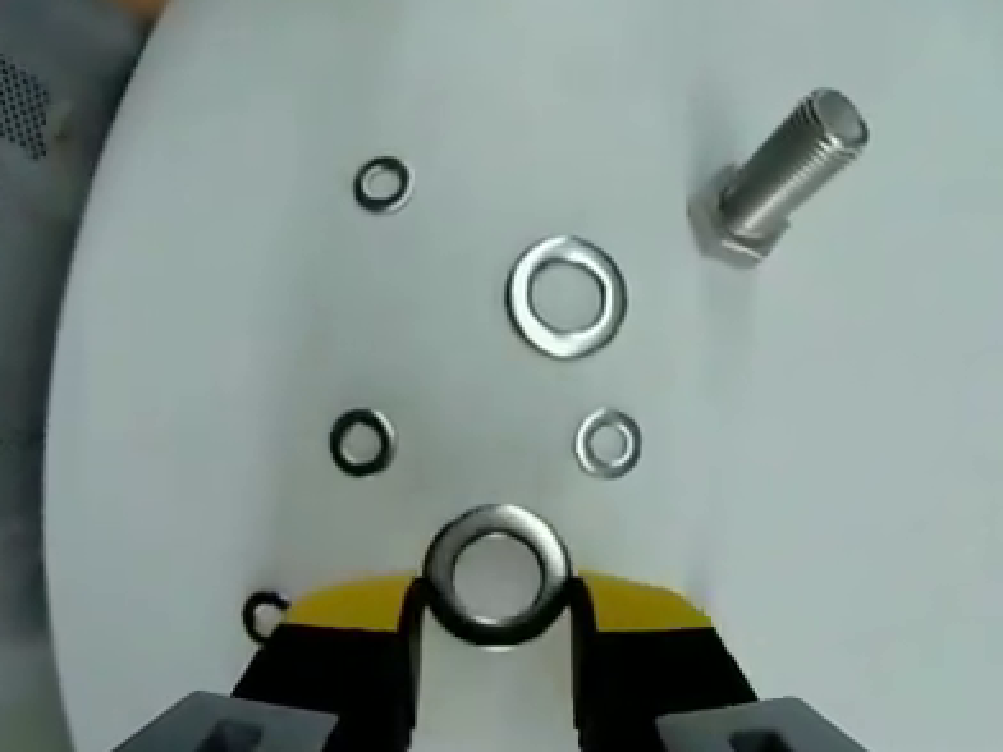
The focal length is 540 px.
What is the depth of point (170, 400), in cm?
15.2
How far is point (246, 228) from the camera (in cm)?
16.3
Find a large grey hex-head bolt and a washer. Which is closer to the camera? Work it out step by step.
Large grey hex-head bolt: at (743, 208), depth: about 14.1 cm
Washer: at (561, 251), depth: about 16.1 cm
Comparison: 14.1 < 16.1
Closer to the camera: large grey hex-head bolt
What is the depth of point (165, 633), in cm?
13.7
